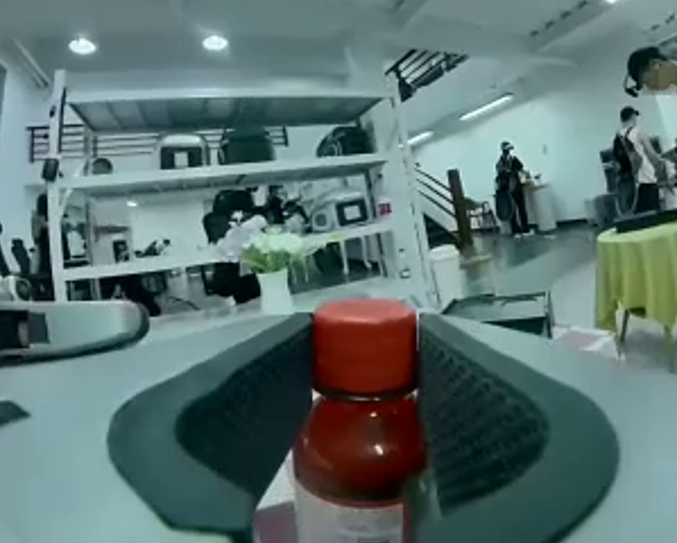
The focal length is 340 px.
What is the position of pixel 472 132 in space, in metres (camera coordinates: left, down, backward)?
(-2.291, -2.257, -5.159)

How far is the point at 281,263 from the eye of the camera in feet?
2.817

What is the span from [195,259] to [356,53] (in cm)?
210.6

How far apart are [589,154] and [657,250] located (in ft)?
11.095

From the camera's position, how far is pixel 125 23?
179.7 cm

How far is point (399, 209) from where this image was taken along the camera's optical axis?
2.369m

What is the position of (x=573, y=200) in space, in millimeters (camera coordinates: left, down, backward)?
(-3340, -805, -4174)

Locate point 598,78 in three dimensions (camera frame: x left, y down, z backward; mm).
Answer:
(-3453, -2265, -3205)

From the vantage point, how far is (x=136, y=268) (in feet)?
5.342

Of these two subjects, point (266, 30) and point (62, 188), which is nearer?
point (62, 188)

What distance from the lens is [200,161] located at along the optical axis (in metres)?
1.805

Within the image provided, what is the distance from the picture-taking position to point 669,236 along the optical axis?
4.024ft

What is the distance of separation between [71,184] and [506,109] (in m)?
5.422

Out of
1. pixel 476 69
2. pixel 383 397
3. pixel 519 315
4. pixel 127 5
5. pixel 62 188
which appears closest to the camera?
pixel 383 397

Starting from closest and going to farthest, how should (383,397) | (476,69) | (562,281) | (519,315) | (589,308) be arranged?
(383,397), (519,315), (589,308), (562,281), (476,69)

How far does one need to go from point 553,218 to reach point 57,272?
18.170 ft

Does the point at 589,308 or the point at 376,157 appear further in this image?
the point at 589,308

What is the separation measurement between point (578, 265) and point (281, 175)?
3.350 metres

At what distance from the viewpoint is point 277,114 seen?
208.6 centimetres

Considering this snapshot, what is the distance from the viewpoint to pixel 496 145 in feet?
15.980

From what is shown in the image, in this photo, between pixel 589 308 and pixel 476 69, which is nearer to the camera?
pixel 589 308

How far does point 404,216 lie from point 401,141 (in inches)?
20.61

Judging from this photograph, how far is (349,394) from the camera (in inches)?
4.73
